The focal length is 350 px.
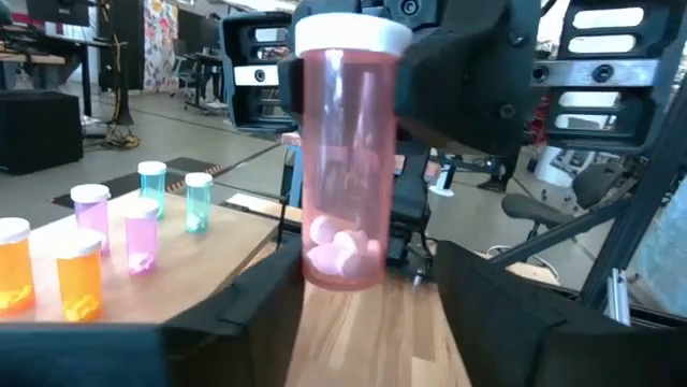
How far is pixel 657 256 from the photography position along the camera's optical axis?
265.9 cm

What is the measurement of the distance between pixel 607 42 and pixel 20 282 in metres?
0.353

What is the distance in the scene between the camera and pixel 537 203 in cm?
228.7

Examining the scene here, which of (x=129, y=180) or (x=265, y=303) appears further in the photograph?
(x=129, y=180)

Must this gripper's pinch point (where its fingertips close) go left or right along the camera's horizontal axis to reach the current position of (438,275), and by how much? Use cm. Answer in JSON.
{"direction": "right", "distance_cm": 1.8}

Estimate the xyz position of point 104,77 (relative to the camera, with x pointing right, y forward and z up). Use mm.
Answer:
(-2559, 3652, 1256)

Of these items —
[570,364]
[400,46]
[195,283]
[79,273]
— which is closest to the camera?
[570,364]

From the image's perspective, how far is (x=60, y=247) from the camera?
216 mm

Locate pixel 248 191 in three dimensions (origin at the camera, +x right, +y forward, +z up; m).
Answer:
(-0.850, 3.045, 0.039)

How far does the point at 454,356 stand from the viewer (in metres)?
0.478

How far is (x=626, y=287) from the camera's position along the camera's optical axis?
57.1 cm

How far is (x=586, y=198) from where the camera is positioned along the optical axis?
223.2cm

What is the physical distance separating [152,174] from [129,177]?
290.4 cm

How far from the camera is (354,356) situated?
1.464ft

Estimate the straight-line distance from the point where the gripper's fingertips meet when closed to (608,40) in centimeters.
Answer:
11.4

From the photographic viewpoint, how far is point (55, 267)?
282 mm

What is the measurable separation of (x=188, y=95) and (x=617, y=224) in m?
5.971

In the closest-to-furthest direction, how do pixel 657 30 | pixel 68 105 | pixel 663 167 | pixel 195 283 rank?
pixel 657 30 < pixel 195 283 < pixel 663 167 < pixel 68 105

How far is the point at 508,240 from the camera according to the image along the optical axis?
111.48 inches

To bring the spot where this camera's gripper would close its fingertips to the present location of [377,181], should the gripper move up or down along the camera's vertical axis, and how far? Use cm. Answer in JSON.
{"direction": "up", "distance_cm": 2.3}

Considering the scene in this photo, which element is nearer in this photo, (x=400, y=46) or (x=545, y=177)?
(x=400, y=46)

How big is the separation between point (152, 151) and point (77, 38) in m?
1.181

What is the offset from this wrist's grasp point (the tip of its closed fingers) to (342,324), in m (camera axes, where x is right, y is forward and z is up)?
(-0.014, 0.389, -0.164)

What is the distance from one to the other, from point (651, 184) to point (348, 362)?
52.4 cm

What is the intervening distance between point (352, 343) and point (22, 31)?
3.811m

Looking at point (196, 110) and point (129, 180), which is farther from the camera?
point (196, 110)

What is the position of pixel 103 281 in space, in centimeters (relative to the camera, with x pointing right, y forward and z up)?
(-19.5, 27.8, -6.8)
